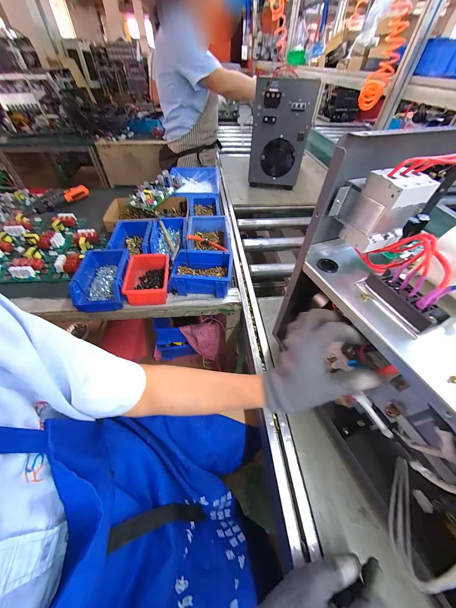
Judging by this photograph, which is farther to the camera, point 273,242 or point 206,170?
point 206,170

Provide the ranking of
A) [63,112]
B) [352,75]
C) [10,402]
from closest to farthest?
[10,402], [352,75], [63,112]

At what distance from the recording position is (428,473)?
0.233 metres

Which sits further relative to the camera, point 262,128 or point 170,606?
point 262,128

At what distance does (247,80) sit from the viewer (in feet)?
2.985

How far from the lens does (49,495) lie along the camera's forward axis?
7.67 inches

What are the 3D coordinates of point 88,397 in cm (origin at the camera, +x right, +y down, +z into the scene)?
(-16.1, 10.8, 24.7)

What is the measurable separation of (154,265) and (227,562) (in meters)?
0.628

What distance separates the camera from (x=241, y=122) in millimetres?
2126

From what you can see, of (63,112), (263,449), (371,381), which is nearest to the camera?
(371,381)

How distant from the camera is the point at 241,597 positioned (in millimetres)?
341

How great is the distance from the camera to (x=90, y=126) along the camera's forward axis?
1609mm

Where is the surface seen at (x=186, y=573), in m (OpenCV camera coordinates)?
(-0.065, 0.425, 0.338)

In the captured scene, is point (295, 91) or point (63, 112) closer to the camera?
point (295, 91)

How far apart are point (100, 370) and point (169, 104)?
50.53 inches

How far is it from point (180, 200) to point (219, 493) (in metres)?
0.869

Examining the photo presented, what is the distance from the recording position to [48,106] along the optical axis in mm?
1570

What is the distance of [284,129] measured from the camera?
0.882m

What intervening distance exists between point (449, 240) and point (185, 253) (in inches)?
19.09

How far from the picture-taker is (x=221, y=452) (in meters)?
0.447

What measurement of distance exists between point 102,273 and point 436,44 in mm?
1248

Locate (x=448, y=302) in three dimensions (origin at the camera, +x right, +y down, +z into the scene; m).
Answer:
(0.264, -0.002, 0.257)

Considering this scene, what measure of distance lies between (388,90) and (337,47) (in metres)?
0.573
